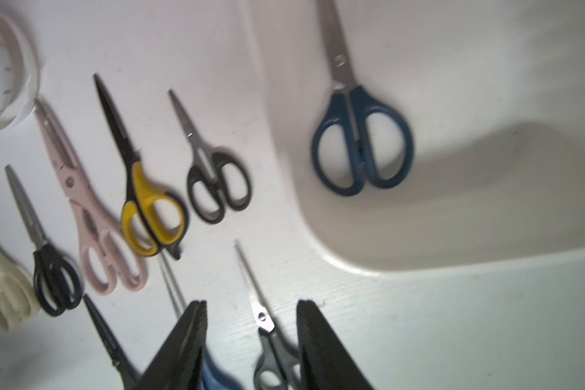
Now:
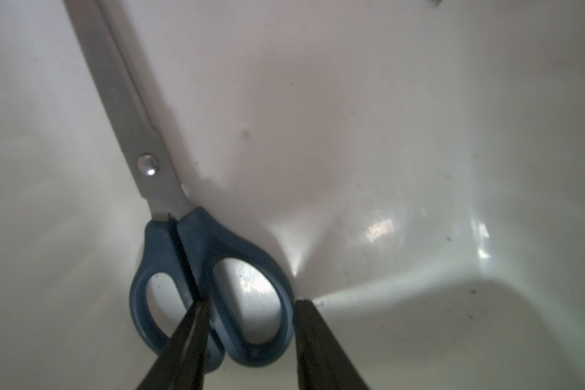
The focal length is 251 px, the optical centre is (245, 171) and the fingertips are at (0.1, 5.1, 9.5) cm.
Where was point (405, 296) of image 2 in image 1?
[476, 138]
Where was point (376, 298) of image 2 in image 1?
[458, 140]
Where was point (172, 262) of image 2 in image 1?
[342, 116]
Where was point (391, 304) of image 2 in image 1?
[468, 144]
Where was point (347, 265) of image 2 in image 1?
[440, 121]
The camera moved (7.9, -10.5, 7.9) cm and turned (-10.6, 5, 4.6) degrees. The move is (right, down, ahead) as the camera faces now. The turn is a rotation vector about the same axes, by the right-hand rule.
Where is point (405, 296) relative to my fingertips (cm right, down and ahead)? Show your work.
Same point in image 1: (476, 138)
Lens distortion: small
With the camera's turn undone = (476, 138) rotated by (10.6, -5, -4.6) degrees = (443, 76)
Parallax in y = 76 − 296 = -220 px
Pixels from centre = 76 − 171 = -95 px
Depth = (focal length × move down − pixels from centre × move ahead) / parallax = (251 × (-10.5) − (-95) × 7.9) / (-220) = (-2635.5 − (-750.5)) / (-220) = -1885 / (-220) = 8.6 cm
Right of the camera ≈ 5.5 cm
Down from the camera ≈ 4.0 cm
From the fingertips = (right, down, depth) − fingertips = (5.5, 4.0, 8.6) − (0.1, 5.1, 9.5) = (5.4, -1.1, -0.9) cm
Would closing now pinch that exact spot? no
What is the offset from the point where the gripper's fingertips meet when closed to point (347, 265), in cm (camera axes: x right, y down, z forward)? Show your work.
Same point in image 1: (440, 121)
Lens distortion: small
With the camera's turn undone = (440, 121) rotated by (10.6, -5, -4.6) degrees = (411, 60)
Parallax in y = 60 − 265 = -205 px
Pixels from centre = 60 − 171 = -111 px
Depth = (focal length × move down − pixels from centre × move ahead) / parallax = (251 × (-10.5) − (-111) × 7.9) / (-205) = (-2635.5 − (-876.9)) / (-205) = -1758.6 / (-205) = 8.6 cm
Right of the camera ≈ 3.5 cm
Down from the camera ≈ 3.0 cm
From the fingertips = (right, down, depth) − fingertips = (3.5, 3.0, 8.6) − (0.1, 5.1, 9.5) = (3.4, -2.1, -0.9) cm
Would closing now pinch that exact spot? no
